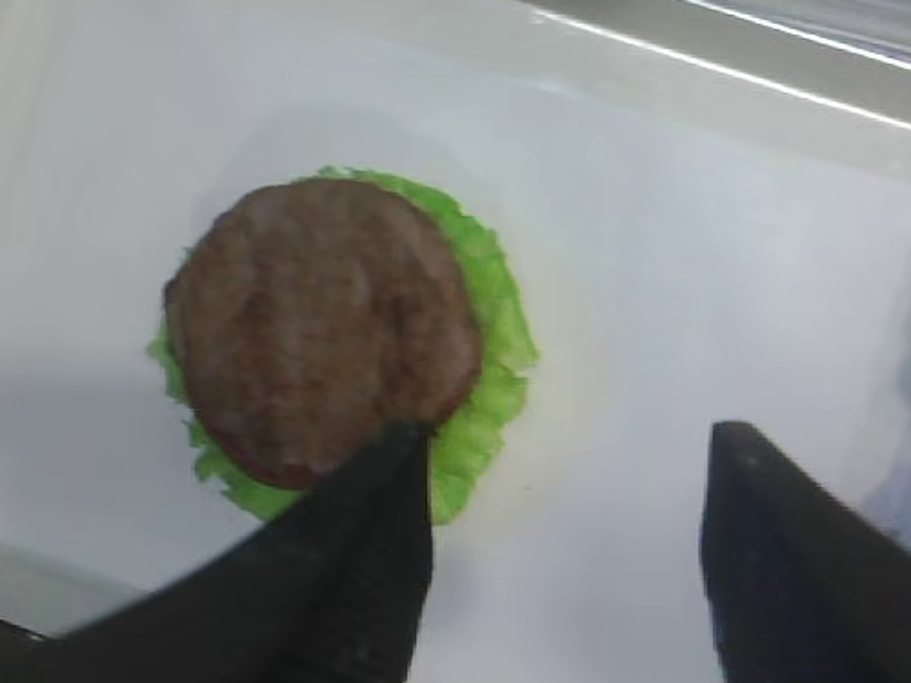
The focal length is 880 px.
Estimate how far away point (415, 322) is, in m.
0.255
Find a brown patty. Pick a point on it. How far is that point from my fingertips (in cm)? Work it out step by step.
Where the fingertips would meet: at (569, 550), depth ≈ 11.9 cm
Brown patty: at (320, 318), depth ≈ 26.0 cm
Forward = object depth − fingertip depth = 26.0 − 11.9 = 14.1 cm
Right of the fingertips ≈ -7.3 cm
Down from the fingertips ≈ -2.9 cm
Straight-line distance = √(forward² + right² + down²) = √(14.1² + (-7.3)² + (-2.9)²) = 16.1 cm
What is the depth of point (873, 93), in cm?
28.5
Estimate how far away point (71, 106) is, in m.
0.306
